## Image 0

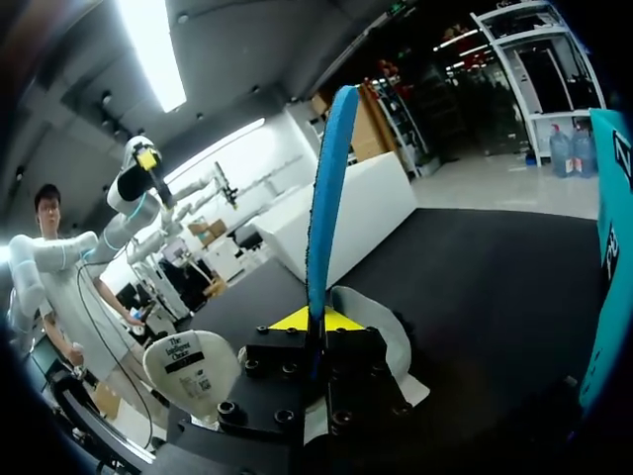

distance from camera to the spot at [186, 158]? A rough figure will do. 13 feet.
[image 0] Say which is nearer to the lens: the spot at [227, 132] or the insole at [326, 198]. The insole at [326, 198].
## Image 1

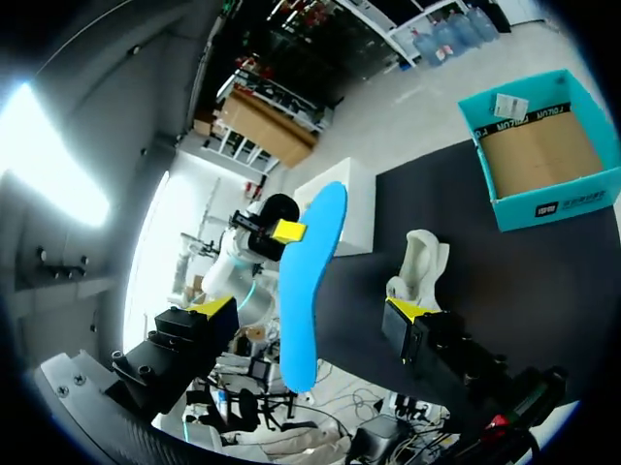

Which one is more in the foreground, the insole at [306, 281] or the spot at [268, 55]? The insole at [306, 281].
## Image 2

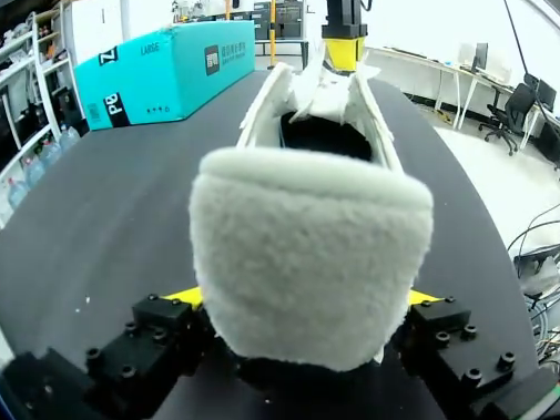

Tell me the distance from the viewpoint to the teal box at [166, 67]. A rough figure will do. 1 foot.
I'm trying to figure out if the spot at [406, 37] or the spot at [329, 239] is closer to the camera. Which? The spot at [329, 239].
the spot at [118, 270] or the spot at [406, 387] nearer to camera The spot at [406, 387].
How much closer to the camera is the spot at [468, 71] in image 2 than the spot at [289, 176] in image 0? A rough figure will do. 9 feet.
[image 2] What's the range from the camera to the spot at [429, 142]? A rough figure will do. 1 foot.
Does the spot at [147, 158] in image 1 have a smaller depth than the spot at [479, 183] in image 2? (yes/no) No.
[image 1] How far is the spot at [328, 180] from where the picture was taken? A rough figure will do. 3 feet.
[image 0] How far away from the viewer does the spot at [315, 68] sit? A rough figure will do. 11 feet.
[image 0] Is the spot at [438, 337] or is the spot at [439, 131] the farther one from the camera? The spot at [439, 131].
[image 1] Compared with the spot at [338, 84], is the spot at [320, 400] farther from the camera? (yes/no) No.
